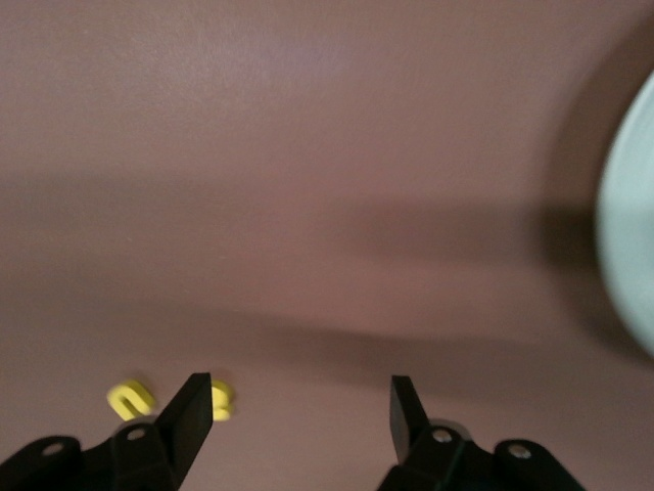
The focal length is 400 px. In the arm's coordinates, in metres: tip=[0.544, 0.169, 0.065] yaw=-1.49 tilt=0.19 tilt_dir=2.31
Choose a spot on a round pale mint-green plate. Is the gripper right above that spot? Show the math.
Round pale mint-green plate: pixel (625, 202)
Where the gripper would land: (327, 323)
Gap right in the image: about 0.140 m
Gap up in the image: about 0.072 m
Image right, in the arm's axes = (cos(yaw), sin(yaw)) = (cos(-1.49), sin(-1.49)) = (0.081, -0.997)
Image up, in the arm's axes = (-sin(yaw), cos(yaw)) = (0.997, 0.081)
Move = gap right * image right + gap up * image up = 0.140 * (0.081, -0.997) + 0.072 * (0.997, 0.081) = (0.083, -0.134) m
Target = tip + move = (0.544, 0.169) + (0.083, -0.134) = (0.627, 0.035) m
Distance to move = sqrt(0.083^2 + (-0.134)^2) = 0.158 m
Lined up (within 0.02 m)? 0.158 >= 0.02, so no
